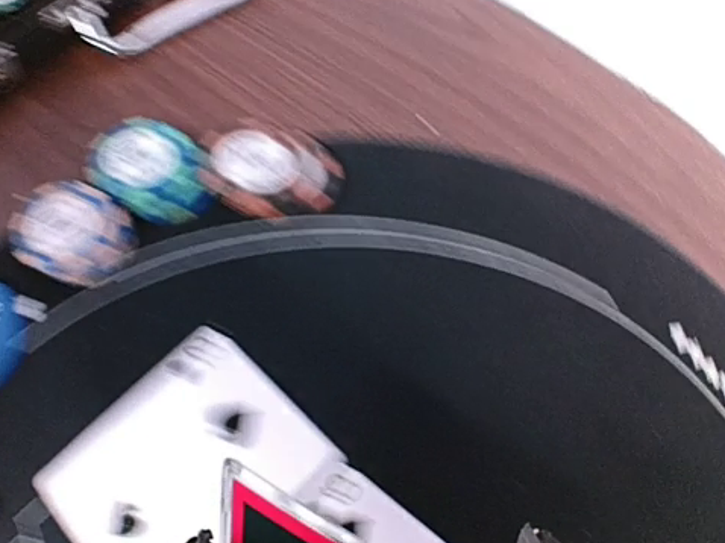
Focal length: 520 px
* **the point at (662, 355) depth:** 187 mm.
* **foreground pick, the point at (67, 470) vs the point at (220, 179):** The point at (67, 470).
* **distance camera to the point at (695, 401):** 178 mm.
* **the point at (514, 363) depth:** 180 mm.
* **camera depth of the point at (498, 519):** 153 mm.
* **depth of the point at (360, 460):** 160 mm.
* **distance between the point at (514, 363) and the point at (695, 401):** 85 mm.
